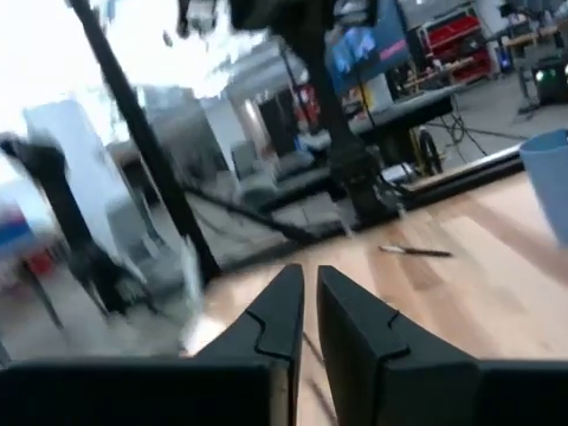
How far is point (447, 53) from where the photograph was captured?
5236 millimetres

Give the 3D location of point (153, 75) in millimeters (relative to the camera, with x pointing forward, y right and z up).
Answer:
(5085, -1743, 1838)

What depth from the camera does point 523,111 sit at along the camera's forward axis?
461.8cm

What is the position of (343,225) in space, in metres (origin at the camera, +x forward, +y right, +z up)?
(0.775, 0.119, -0.025)

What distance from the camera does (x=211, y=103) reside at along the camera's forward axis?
5301 millimetres

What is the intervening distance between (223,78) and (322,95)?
192.35 inches

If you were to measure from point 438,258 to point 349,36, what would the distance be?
907mm

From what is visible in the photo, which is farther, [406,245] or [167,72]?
[167,72]

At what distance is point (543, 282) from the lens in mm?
407

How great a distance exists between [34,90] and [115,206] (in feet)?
4.927

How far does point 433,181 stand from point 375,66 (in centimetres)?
50.7

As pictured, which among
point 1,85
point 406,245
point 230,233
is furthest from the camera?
point 1,85

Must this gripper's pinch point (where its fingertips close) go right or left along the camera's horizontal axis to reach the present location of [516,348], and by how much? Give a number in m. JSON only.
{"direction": "right", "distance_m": 0.196}

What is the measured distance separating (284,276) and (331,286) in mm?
13

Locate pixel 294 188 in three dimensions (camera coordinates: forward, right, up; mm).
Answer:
(1127, 29, 71)

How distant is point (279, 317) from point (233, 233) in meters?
0.853

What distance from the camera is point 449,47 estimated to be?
522.0 cm

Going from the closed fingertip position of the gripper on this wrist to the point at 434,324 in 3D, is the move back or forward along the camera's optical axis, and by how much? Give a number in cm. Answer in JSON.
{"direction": "forward", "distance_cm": 30.3}

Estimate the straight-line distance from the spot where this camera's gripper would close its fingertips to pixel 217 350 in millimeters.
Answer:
52

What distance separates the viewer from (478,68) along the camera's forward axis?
5.219 meters

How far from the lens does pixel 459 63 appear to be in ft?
17.262

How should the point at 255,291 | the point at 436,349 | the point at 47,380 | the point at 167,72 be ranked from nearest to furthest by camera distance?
the point at 47,380 < the point at 436,349 < the point at 255,291 < the point at 167,72

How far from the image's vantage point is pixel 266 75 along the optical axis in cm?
526.7

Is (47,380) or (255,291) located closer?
(47,380)

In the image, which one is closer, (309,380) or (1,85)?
(309,380)

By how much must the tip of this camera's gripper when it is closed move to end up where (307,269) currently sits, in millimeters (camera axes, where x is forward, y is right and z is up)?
(583, 33, -82)

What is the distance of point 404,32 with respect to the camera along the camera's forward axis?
94.2 cm
